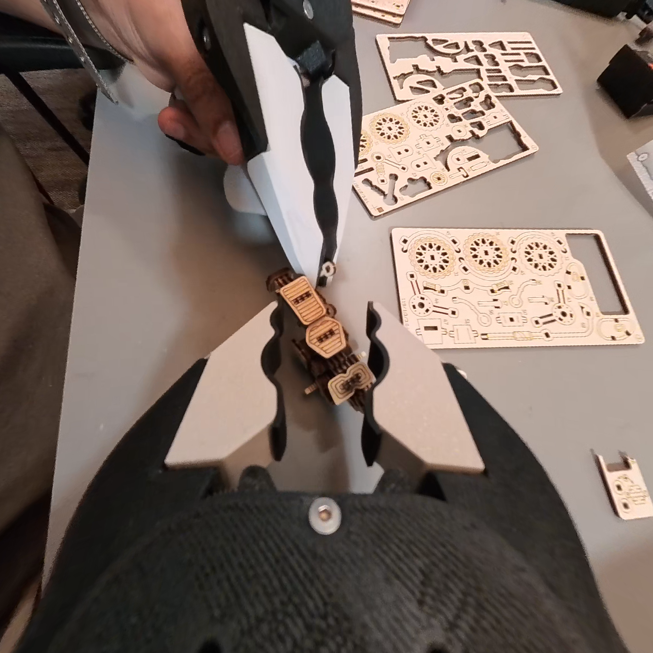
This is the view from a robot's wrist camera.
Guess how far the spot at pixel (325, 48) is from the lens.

The spot at pixel (325, 48) sits about 13 centimeters away.

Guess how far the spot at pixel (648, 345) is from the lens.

The spot at pixel (648, 345) sits about 19 centimeters away.

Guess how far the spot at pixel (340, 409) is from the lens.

The spot at pixel (340, 409) sits about 16 centimeters away.

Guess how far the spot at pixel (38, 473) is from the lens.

The spot at pixel (38, 473) sits about 15 centimeters away.

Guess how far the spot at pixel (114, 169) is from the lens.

The spot at pixel (114, 169) sits about 20 centimeters away.

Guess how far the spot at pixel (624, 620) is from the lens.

The spot at pixel (624, 620) sits about 14 centimeters away.

